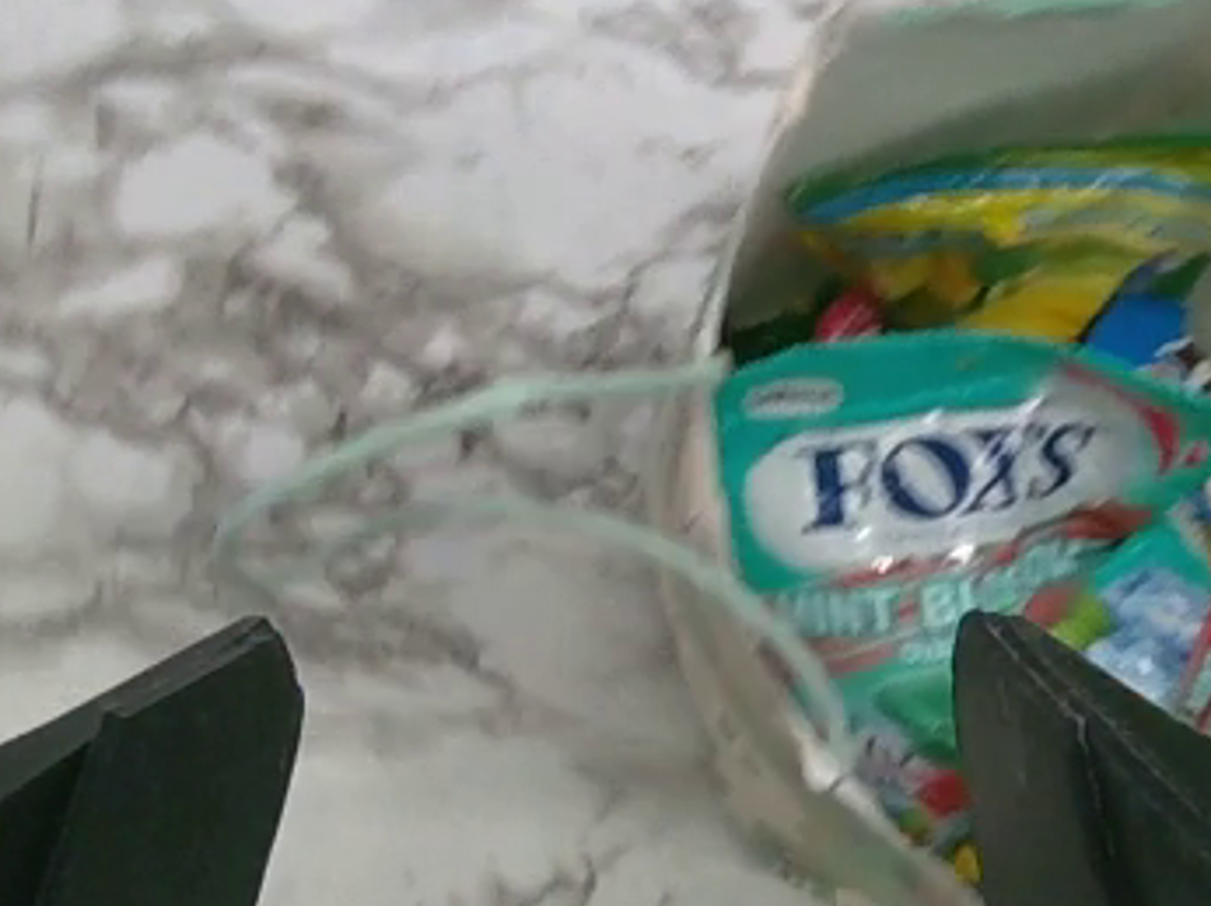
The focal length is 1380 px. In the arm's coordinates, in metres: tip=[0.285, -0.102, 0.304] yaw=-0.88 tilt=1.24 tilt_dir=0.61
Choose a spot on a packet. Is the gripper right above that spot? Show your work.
Packet: at (922, 480)
Spot straight below the gripper: (426, 861)
Gap right in the image ≈ 0.095 m
Gap up in the image ≈ 0.072 m
Image right, in the arm's axes = (cos(yaw), sin(yaw)) = (cos(-0.88), sin(-0.88)) = (0.637, -0.771)
Image up, in the arm's axes = (-sin(yaw), cos(yaw)) = (0.771, 0.637)
Move = gap right × image right + gap up × image up = 0.095 × (0.637, -0.771) + 0.072 × (0.771, 0.637) = (0.116, -0.027) m
New position = tip + move = (0.285, -0.102) + (0.116, -0.027) = (0.401, -0.129) m
Distance to move = √(0.116² + (-0.027)²) = 0.119 m
Lined up (within 0.02 m)? 0.119 ≥ 0.02, so no
